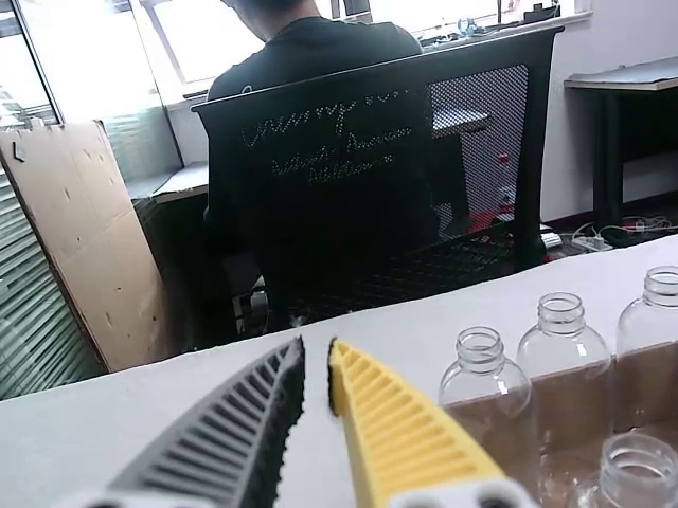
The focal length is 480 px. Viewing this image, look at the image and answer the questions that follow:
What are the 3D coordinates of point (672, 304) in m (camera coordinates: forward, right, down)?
(0.212, 0.148, 0.022)

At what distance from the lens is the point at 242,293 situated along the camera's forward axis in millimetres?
1724

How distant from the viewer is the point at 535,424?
206 mm

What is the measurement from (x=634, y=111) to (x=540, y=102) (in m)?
1.481

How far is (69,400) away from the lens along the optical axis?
0.421 m

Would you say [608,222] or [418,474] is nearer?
[418,474]

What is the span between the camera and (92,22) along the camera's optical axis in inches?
50.94

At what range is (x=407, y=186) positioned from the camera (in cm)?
65.6

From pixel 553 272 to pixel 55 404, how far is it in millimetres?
469

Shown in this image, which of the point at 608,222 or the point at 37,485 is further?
the point at 608,222

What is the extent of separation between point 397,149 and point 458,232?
0.157m

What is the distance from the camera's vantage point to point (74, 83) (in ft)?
3.592

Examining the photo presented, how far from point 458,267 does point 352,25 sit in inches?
15.21

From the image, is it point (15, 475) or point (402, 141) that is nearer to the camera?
point (15, 475)

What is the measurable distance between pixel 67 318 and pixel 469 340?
85.4 centimetres

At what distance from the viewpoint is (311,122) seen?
23.48 inches

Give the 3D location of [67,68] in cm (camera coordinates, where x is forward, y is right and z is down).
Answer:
(107.9, -61.5, -42.2)

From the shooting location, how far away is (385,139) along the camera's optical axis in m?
0.620

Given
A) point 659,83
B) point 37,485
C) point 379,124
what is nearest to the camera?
point 37,485

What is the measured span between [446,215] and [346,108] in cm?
21.1

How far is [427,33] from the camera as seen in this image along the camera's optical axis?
2.034m

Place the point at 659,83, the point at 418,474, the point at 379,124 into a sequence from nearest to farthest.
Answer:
the point at 418,474 < the point at 379,124 < the point at 659,83

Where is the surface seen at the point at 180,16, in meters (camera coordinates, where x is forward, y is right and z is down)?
(1.704, -0.566, -0.850)
